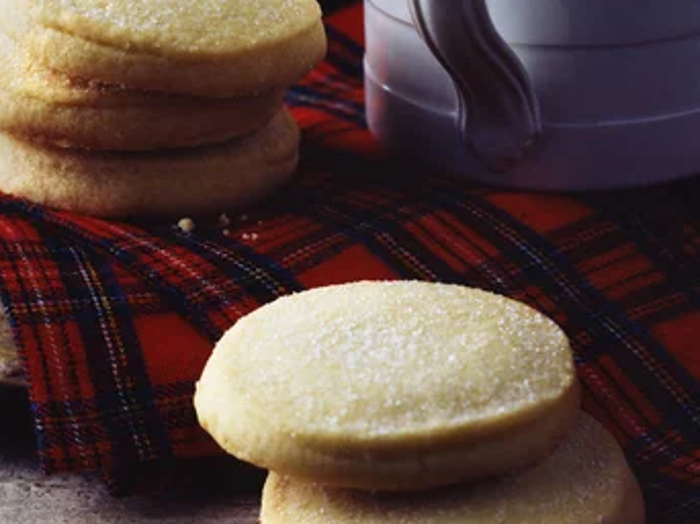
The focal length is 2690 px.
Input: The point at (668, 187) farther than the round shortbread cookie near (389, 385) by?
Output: 3.4 inches
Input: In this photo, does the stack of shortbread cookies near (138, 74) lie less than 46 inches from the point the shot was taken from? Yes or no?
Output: yes
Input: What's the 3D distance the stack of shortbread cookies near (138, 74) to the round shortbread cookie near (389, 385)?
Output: 3.5 inches
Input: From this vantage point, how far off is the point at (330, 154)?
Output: 21.8 inches
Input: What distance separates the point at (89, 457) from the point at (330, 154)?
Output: 4.0 inches
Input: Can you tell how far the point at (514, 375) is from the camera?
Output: 17.5 inches
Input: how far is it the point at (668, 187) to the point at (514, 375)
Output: 3.9 inches
